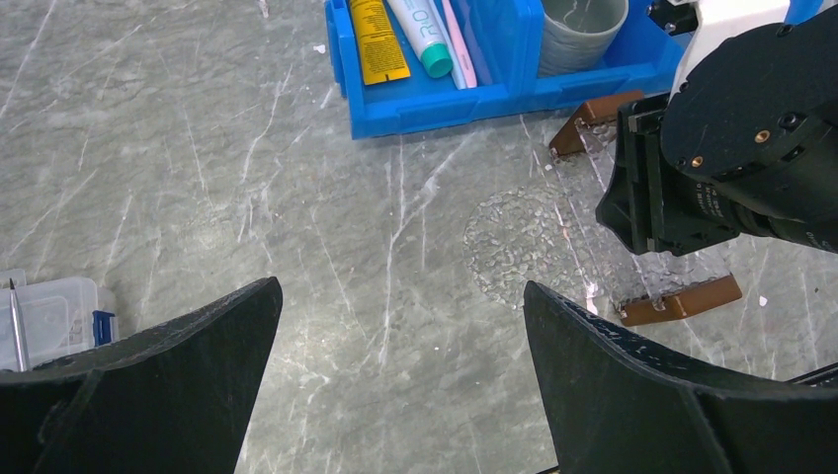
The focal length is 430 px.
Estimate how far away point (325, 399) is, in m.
0.342
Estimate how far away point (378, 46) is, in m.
0.420
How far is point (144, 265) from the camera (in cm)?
35.4
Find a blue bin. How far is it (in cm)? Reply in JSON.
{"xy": [414, 104], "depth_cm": 36.2}
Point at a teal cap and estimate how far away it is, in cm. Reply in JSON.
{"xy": [438, 63], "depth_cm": 41.1}
